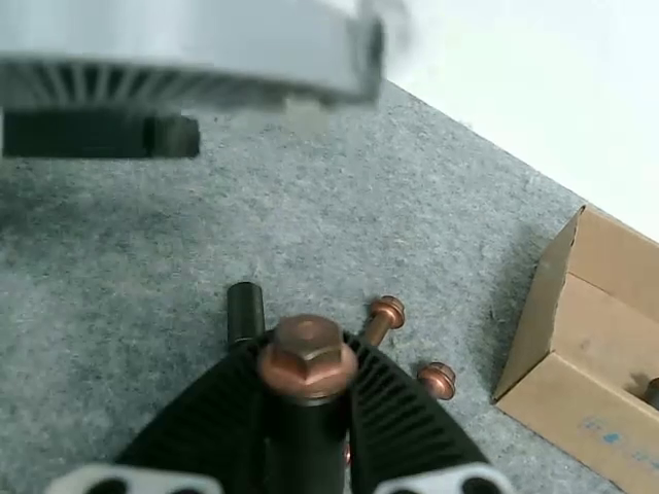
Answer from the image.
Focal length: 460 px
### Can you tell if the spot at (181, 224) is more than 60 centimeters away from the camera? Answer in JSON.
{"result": false}

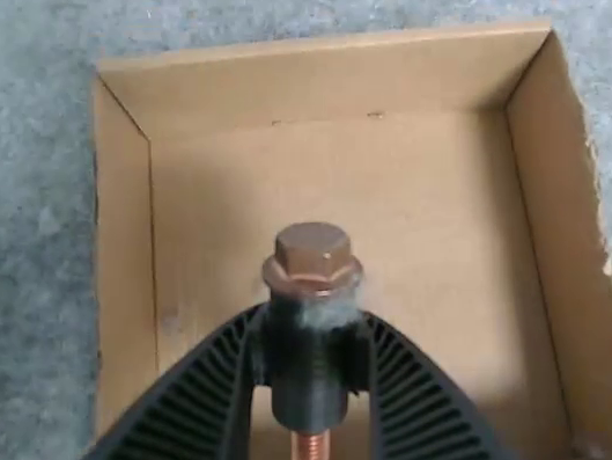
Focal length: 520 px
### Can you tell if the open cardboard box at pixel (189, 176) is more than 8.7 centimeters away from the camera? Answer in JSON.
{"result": true}

